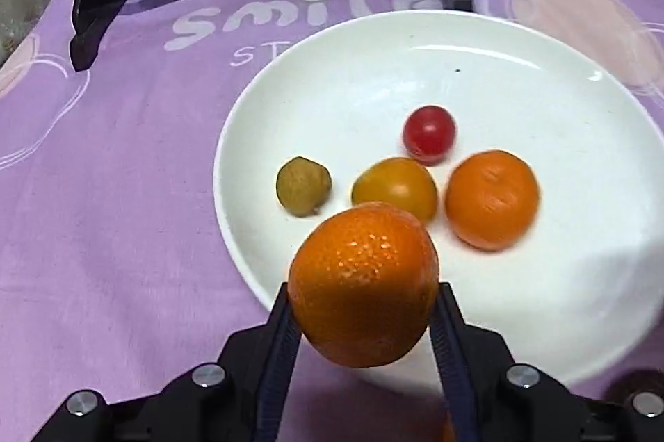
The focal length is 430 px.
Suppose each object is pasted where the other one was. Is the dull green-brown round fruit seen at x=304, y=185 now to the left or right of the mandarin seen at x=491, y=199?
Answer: Right
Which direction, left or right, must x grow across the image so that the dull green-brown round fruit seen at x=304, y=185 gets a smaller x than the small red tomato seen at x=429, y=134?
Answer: Right
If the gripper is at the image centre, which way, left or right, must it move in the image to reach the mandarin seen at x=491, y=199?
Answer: Right
